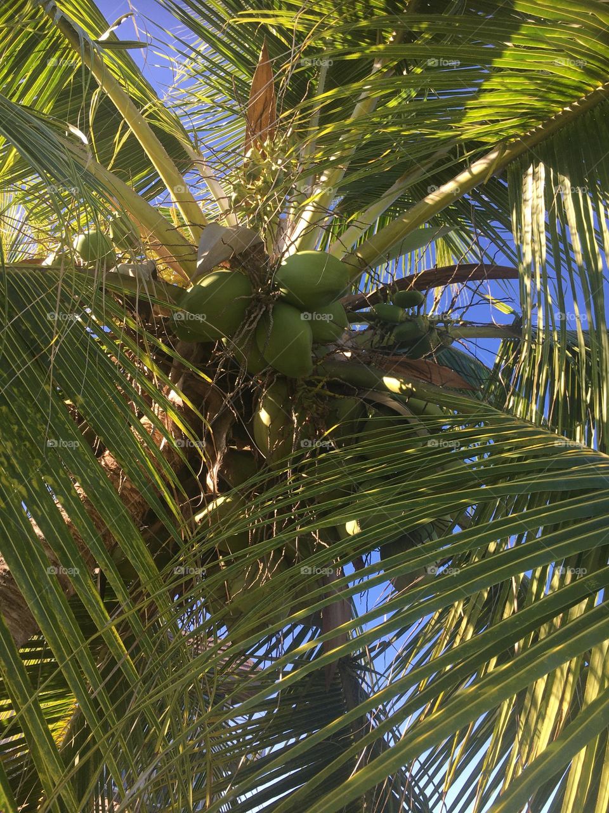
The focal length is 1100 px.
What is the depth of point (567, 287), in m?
3.173
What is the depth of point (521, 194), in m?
3.495
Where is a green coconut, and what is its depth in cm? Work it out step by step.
Pixel: (274, 423)
Edge pixels: (271, 462), (276, 380)
Size in pixels = √((276 - 271)² + (462 - 380)²) = 82 px
True size ≈ 23.2 cm
Depth = focal length · true size / size in pixels = 1100 · 23.2 / 82 = 311.2 cm
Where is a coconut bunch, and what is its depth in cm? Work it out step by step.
Pixel: (278, 321)
Edge pixels: (173, 324), (340, 303)
Size in pixels = √((340 - 173)² + (324 - 303)²) = 168 px
True size ≈ 46.2 cm
Depth = focal length · true size / size in pixels = 1100 · 46.2 / 168 = 302.5 cm
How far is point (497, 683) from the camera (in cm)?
187.2
